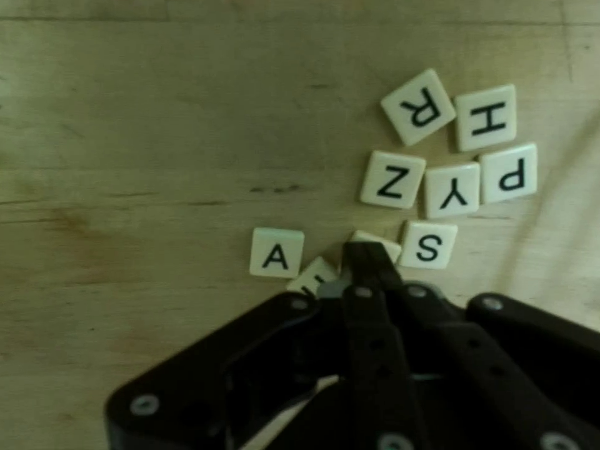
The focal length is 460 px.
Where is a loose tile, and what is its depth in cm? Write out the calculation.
Location: (393, 179)
Edges: (365, 174), (419, 187)
Apparent size = √((419 − 365)² + (187 − 174)²) = 56 px
Physical size ≈ 2.0 cm
Distance from the camera = focal length × physical size / apparent size = 460 × 2.0 / 56 = 16.4 cm
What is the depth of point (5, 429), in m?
0.213
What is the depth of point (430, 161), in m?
0.159
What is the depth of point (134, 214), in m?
0.166
